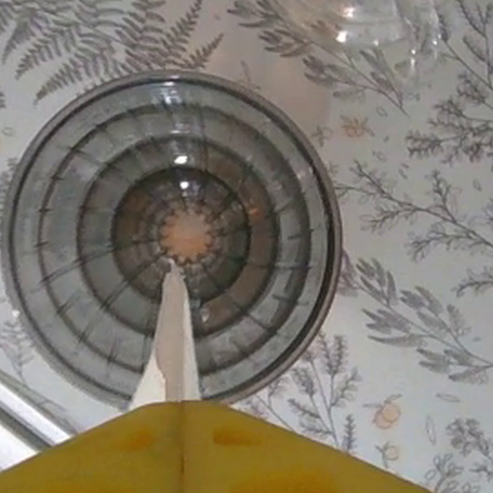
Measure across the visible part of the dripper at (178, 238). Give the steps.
Actual span ≈ 10.6 cm
Opposite edges: (0, 247), (340, 231)
Span in the image = √((340 − 0)² + (247 − 231)²) = 340 px
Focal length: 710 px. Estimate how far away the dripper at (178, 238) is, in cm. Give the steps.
Depth = focal length × actual span ÷ span in the image = 710 × 10.6 ÷ 340 = 22.1 cm
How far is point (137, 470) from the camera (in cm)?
7.2
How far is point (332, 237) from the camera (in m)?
0.217
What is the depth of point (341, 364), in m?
0.366
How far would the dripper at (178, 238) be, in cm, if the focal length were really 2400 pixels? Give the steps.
Depth = focal length × actual span ÷ span in the image = 2400 × 10.6 ÷ 340 = 74.8 cm
